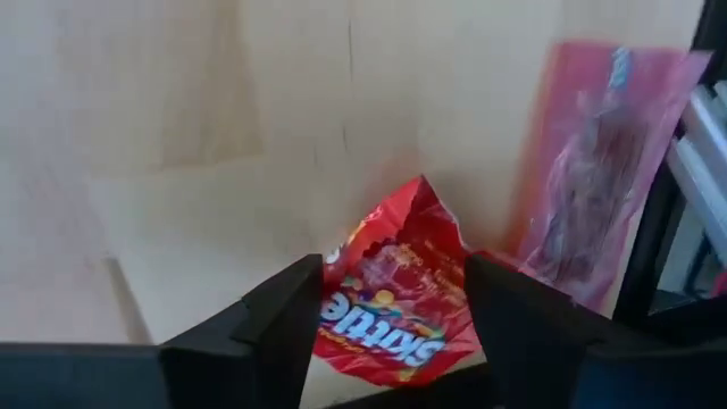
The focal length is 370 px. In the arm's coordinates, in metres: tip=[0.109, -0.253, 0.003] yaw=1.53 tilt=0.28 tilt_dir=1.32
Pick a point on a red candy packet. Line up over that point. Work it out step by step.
Red candy packet: pixel (392, 307)
Where the gripper would land: (399, 271)
Offset right in the picture ≈ -0.004 m
Offset up in the picture ≈ -0.008 m
Picture right, in the arm's axes = (cos(yaw), sin(yaw)) = (cos(1.53), sin(1.53)) = (0.041, 0.999)
Picture up, in the arm's axes = (-sin(yaw), cos(yaw)) = (-0.999, 0.041)
Move = offset right × picture right + offset up × picture up = -0.004 × (0.041, 0.999) + (-0.008) × (-0.999, 0.041) = (0.008, -0.004) m
Goal = tip + move = (0.109, -0.253) + (0.008, -0.004) = (0.117, -0.257) m
Distance to move = √(0.008² + (-0.004)²) = 0.009 m
Lined up to begin with (within 0.02 m)? 0.009 < 0.02, so yes
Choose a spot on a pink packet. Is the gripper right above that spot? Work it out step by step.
Pink packet: pixel (591, 170)
Where the gripper would land: (399, 271)
Offset right in the picture ≈ 0.075 m
Offset up in the picture ≈ 0.022 m
Picture right, in the arm's axes = (cos(yaw), sin(yaw)) = (cos(1.53), sin(1.53)) = (0.041, 0.999)
Picture up, in the arm's axes = (-sin(yaw), cos(yaw)) = (-0.999, 0.041)
Move = offset right × picture right + offset up × picture up = 0.075 × (0.041, 0.999) + 0.022 × (-0.999, 0.041) = (-0.019, 0.076) m
Goal = tip + move = (0.109, -0.253) + (-0.019, 0.076) = (0.090, -0.177) m
Distance to move = √((-0.019)² + 0.076²) = 0.078 m
Lined up (within 0.02 m)? 0.078 ≥ 0.02, so no
